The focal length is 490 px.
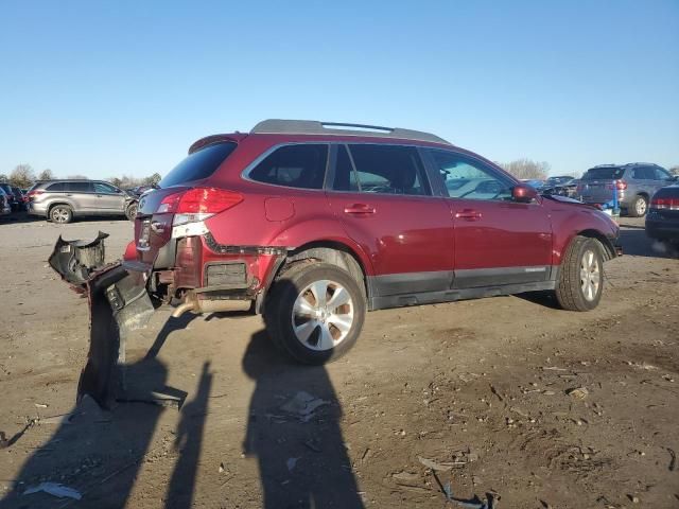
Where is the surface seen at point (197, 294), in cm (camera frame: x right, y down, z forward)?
(-101, 28, 348)

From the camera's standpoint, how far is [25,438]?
2781mm

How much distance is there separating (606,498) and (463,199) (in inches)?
115

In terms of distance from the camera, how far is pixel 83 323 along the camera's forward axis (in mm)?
5059

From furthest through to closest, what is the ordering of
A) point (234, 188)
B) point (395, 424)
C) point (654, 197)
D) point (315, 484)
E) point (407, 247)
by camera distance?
point (654, 197) → point (407, 247) → point (234, 188) → point (395, 424) → point (315, 484)

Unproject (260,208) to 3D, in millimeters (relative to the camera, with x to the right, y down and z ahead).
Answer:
(-579, -338, 3590)

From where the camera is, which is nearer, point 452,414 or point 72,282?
point 452,414

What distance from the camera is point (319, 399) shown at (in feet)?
10.7

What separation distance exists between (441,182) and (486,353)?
160cm

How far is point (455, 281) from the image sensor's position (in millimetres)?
4531

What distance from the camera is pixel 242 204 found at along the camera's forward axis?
3.52 metres

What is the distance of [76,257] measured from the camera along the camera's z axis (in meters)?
4.79

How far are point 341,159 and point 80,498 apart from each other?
9.78 ft

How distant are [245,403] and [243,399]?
7cm

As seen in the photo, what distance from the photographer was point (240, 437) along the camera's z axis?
109 inches

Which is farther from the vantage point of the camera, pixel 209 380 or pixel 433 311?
pixel 433 311

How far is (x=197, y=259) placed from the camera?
340 cm

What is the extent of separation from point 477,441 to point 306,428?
0.97 meters

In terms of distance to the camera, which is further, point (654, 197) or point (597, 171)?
point (597, 171)

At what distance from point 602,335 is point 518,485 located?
2.80 meters

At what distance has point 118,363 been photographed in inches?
125

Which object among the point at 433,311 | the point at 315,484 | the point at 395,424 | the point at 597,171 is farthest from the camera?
the point at 597,171

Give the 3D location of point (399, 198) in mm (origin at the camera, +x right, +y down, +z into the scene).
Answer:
(521, -485, 4266)
